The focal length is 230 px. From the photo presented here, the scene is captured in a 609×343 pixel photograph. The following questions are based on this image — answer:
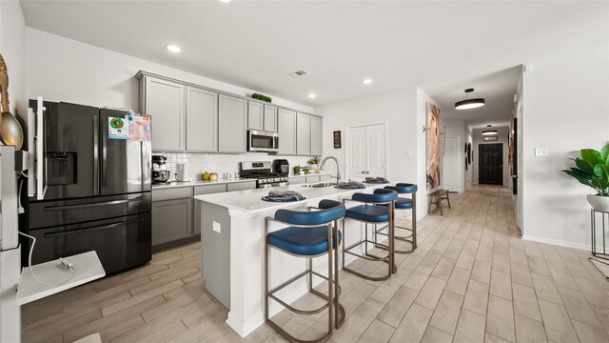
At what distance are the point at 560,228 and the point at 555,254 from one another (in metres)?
0.59

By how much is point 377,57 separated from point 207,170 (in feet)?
10.8

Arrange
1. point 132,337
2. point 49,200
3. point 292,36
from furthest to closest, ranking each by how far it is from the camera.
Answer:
point 292,36 → point 49,200 → point 132,337

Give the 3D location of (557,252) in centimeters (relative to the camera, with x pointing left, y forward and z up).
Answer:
(-331, 307, -107)

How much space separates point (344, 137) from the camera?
575 cm

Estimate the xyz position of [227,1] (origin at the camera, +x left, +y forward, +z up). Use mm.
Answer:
(716, 2184, 1587)

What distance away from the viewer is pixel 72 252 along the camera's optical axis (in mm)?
2297

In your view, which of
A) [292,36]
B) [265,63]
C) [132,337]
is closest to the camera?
[132,337]

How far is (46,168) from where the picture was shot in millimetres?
2125

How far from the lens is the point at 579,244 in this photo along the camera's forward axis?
3209 mm

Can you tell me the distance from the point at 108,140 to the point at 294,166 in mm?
3845

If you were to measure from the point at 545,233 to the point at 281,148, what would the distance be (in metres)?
4.63

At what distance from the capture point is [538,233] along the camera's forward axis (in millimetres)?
3498

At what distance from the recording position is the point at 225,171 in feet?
14.5

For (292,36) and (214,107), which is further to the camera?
(214,107)

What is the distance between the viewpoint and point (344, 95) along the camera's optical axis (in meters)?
5.30

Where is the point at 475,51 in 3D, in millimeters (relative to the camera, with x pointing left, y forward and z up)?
(-2355, 3223, 1647)

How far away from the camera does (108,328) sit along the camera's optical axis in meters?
1.73

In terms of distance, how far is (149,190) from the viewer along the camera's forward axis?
2766 mm

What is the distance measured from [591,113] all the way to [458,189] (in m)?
5.79

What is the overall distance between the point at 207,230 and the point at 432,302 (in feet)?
6.72

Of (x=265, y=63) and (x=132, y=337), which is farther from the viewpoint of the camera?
(x=265, y=63)

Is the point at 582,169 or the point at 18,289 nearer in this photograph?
the point at 18,289
